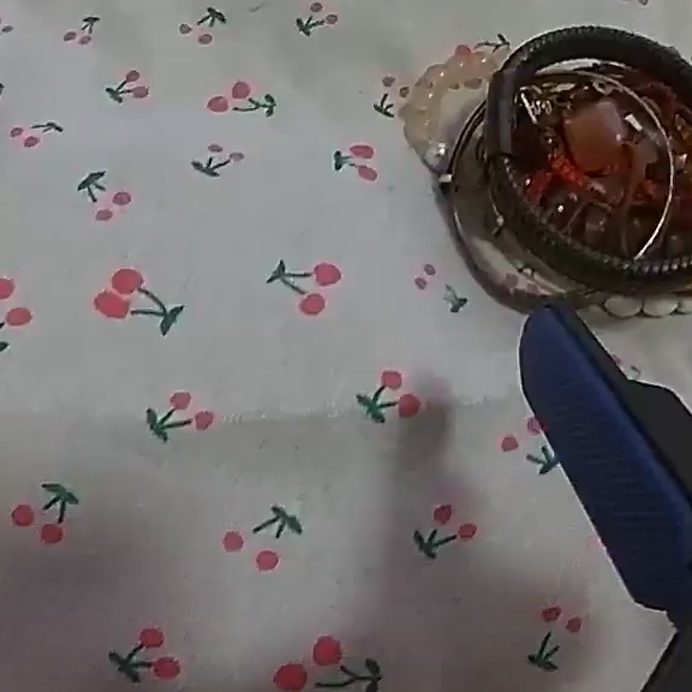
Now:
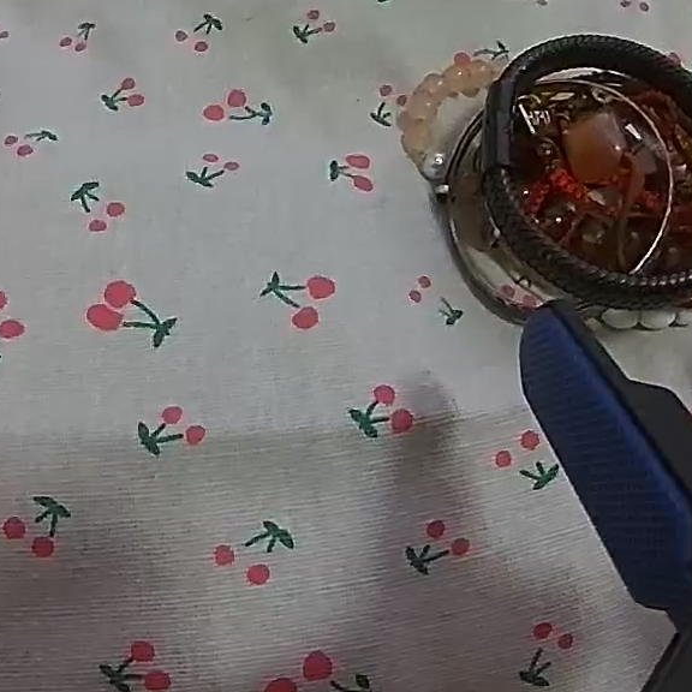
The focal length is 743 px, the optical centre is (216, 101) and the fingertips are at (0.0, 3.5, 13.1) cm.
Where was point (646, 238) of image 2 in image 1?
[648, 226]
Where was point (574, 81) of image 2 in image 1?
[575, 71]
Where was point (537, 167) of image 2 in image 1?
[539, 156]
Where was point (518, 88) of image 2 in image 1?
[519, 79]
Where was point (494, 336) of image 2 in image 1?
[499, 323]
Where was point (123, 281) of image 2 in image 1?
[130, 269]
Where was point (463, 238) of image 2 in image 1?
[466, 227]
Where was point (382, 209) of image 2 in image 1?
[386, 198]
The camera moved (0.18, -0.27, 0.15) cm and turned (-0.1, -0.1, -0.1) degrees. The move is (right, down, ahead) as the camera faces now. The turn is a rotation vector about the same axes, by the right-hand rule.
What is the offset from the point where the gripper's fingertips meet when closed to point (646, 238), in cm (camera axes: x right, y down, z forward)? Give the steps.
In image 1: (648, 226)
Lens distortion: too large to triangulate
Estimated depth ~ 15.3 cm
Right of the camera ~ 10.2 cm
Down from the camera ~ 3.2 cm
Offset = (right, down, depth) - fingertips = (10.2, 3.2, 15.3) - (0.0, 3.5, 13.1) = (10.2, -0.3, 2.2) cm
Between the fingers? no
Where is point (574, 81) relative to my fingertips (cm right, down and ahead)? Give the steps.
In image 1: (575, 71)
Lens distortion: noticeable, but triangulation still works here
Corrected for the turn = (575, 71) rotated by (0.1, 0.1, 0.1) degrees = (577, 70)
Disparity in y = 70 - 81 = -11 px
Pixels from centre = 70 - 101 = -31 px
Depth = (focal length * move down - pixels from centre * move ahead) / disparity = (743 * (-0.27) - (-31) * 0.15) / (-11) = (-200.61 - (-4.65)) / (-11) = -195.96 / (-11) = 17.8 cm
Right of the camera ~ 9.4 cm
Down from the camera ~ -0.5 cm
Offset = (right, down, depth) - fingertips = (9.4, -0.5, 17.8) - (0.0, 3.5, 13.1) = (9.4, -4.0, 4.7) cm
Between the fingers? no
